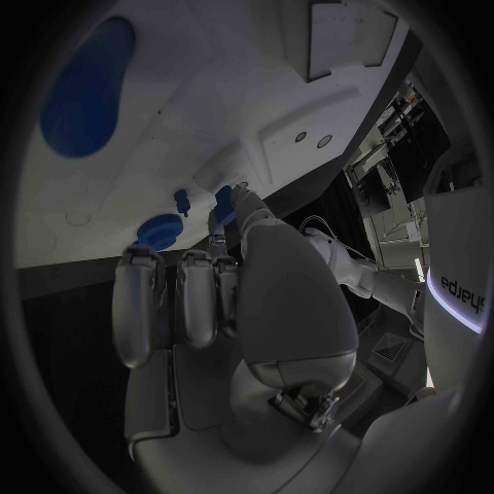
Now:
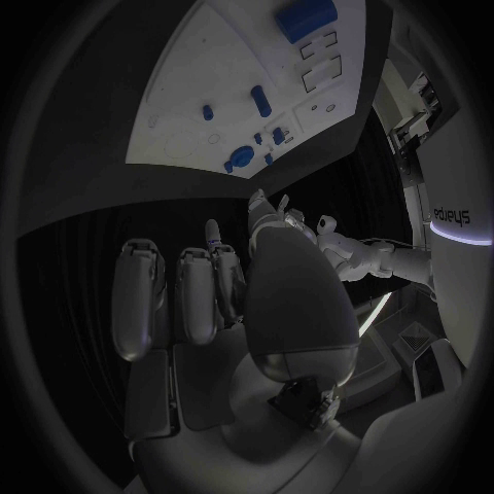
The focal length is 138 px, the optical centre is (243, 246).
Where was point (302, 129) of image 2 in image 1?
[270, 176]
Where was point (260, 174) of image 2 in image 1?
[205, 240]
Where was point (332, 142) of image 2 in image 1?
[304, 190]
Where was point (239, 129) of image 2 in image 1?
[128, 188]
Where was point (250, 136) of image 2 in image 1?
[165, 198]
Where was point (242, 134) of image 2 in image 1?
[142, 197]
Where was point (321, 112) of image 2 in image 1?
[308, 147]
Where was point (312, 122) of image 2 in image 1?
[288, 166]
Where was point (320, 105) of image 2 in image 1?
[312, 132]
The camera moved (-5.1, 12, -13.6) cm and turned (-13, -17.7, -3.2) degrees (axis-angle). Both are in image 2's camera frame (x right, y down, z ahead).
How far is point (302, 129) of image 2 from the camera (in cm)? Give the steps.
Same point in image 1: (270, 176)
Lens distortion: too large to triangulate
Depth ≈ 27.5 cm
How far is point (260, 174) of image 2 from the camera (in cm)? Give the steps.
Same point in image 1: (205, 240)
Lens distortion: too large to triangulate
Depth ≈ 48.2 cm
